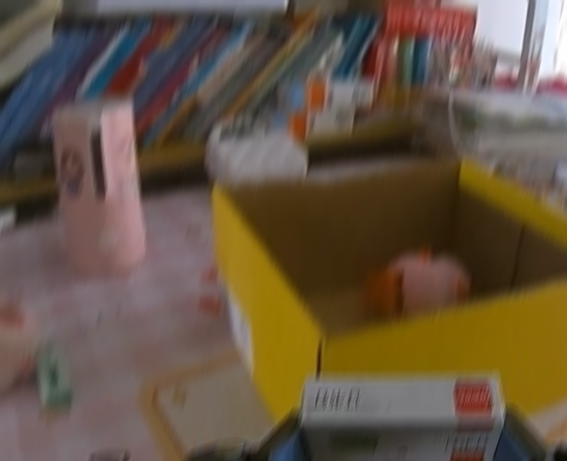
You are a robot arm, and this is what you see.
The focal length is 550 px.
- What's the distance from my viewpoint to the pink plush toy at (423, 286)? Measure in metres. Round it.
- 0.44 metres
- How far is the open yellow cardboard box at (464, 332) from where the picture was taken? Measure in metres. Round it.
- 0.28 metres
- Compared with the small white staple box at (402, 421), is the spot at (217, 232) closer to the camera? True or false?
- False
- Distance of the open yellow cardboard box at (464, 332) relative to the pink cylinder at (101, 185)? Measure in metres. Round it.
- 0.37 metres
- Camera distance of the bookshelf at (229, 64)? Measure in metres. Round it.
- 0.81 metres
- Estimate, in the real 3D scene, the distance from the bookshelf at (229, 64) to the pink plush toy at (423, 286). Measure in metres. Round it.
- 0.52 metres
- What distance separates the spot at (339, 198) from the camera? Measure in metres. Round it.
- 0.47 metres
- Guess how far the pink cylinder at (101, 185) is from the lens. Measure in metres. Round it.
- 0.50 metres
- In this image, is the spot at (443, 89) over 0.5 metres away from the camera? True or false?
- True
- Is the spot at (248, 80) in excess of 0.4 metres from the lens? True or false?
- True
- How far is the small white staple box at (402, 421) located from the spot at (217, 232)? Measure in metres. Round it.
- 0.34 metres
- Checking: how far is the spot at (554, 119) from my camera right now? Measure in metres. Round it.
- 0.70 metres
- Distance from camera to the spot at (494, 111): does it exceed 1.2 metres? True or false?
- False
